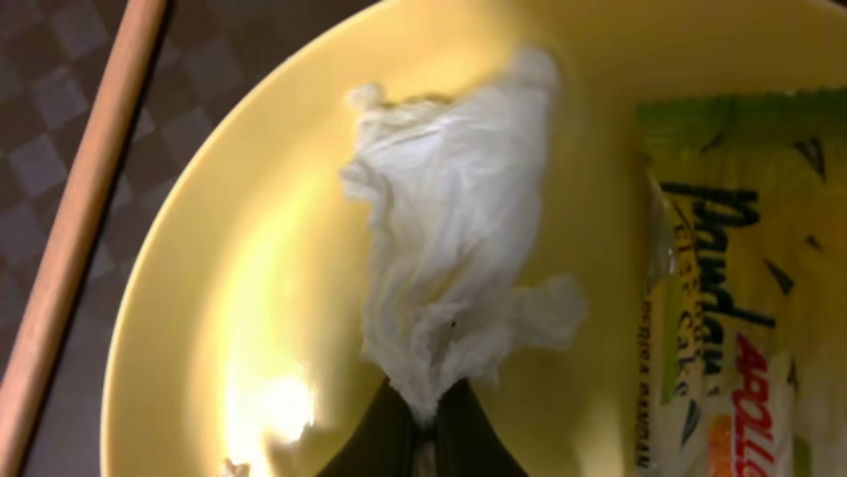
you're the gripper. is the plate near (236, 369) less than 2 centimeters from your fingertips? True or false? False.
